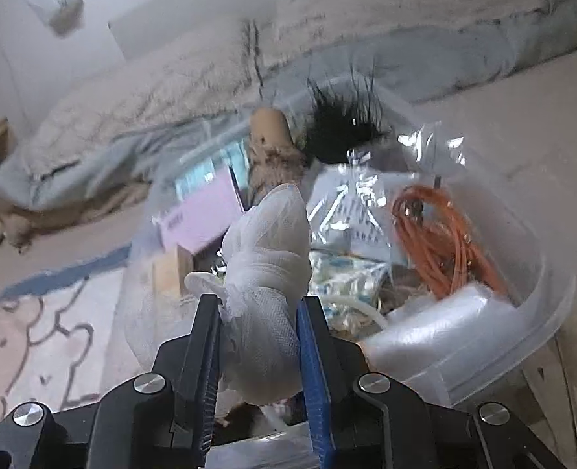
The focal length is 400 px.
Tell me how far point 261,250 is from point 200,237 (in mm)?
195

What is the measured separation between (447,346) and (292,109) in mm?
318

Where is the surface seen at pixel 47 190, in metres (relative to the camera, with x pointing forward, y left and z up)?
(0.885, 0.615, 0.105)

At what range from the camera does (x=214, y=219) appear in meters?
0.329

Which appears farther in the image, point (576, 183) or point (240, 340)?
point (576, 183)

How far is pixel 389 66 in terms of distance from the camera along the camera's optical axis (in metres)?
0.759

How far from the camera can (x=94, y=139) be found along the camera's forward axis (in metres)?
0.878

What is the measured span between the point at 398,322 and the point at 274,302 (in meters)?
0.090

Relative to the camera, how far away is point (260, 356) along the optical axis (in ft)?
0.375

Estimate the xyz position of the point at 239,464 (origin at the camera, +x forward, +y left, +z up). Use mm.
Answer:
(148, 19, -98)

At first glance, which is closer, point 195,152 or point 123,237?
point 195,152

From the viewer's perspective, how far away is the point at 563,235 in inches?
14.85

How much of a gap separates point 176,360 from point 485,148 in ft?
1.929

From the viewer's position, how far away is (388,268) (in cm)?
23.1

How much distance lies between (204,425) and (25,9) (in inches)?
58.22

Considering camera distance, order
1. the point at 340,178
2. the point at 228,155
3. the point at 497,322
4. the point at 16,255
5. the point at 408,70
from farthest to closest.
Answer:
the point at 16,255 > the point at 408,70 > the point at 228,155 > the point at 340,178 > the point at 497,322

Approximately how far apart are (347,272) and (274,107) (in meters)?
0.261

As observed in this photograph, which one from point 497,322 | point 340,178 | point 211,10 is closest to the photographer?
point 497,322

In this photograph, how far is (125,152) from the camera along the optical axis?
848 mm

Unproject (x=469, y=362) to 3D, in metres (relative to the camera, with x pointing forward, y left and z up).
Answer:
(0.144, -0.073, -0.052)

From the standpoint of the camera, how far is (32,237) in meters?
0.979

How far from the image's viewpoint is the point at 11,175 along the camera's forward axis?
88.5 cm

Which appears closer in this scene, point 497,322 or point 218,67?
point 497,322
